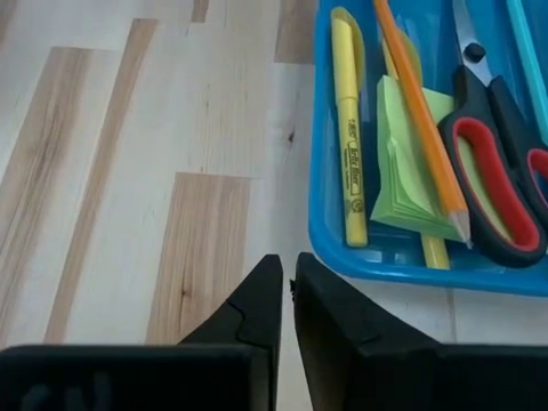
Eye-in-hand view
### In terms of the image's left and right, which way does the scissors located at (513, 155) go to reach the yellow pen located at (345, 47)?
Left

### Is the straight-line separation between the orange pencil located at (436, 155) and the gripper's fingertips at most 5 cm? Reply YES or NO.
NO

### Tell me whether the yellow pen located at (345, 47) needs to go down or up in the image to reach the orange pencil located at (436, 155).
Down

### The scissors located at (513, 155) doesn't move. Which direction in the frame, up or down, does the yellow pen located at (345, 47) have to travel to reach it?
Down

